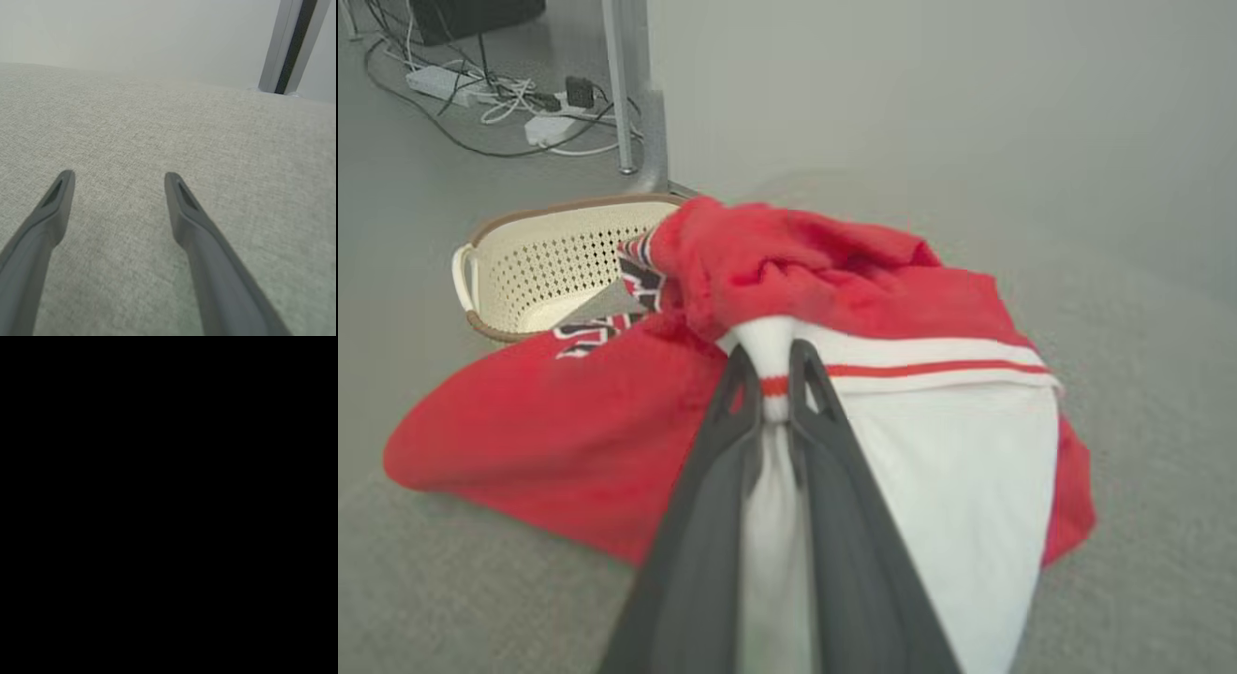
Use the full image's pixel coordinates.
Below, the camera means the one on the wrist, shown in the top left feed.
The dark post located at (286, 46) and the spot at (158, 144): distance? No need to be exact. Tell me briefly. Straight line: 42 cm.
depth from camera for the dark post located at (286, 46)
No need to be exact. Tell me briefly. The dark post located at (286, 46) sits about 47 cm away.
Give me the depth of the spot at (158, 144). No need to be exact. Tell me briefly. Roughly 18 cm from the viewpoint.
